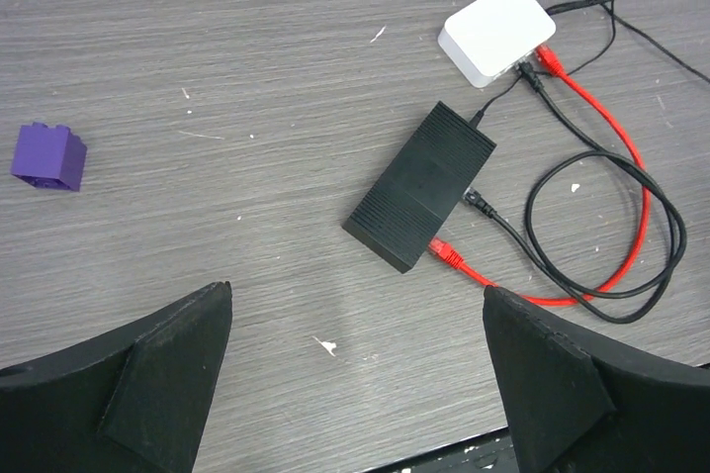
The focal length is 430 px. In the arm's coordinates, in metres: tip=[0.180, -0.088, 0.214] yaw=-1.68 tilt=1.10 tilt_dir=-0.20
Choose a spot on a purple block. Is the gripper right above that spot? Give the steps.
Purple block: pixel (50, 150)
Going straight down, the gripper lands at: (313, 317)
Offset right in the picture: about -0.194 m
Offset up in the picture: about 0.115 m
Picture right, in the arm's axes = (cos(yaw), sin(yaw)) = (cos(-1.68), sin(-1.68)) = (-0.109, -0.994)
Picture up, in the arm's axes = (-sin(yaw), cos(yaw)) = (0.994, -0.109)
Move = offset right * picture right + offset up * picture up = -0.194 * (-0.109, -0.994) + 0.115 * (0.994, -0.109) = (0.135, 0.180) m
Target = tip + move = (0.180, -0.088) + (0.135, 0.180) = (0.315, 0.092) m
Distance to move = sqrt(0.135^2 + 0.180^2) = 0.225 m
Lined up (within 0.02 m)? 0.225 >= 0.02, so no
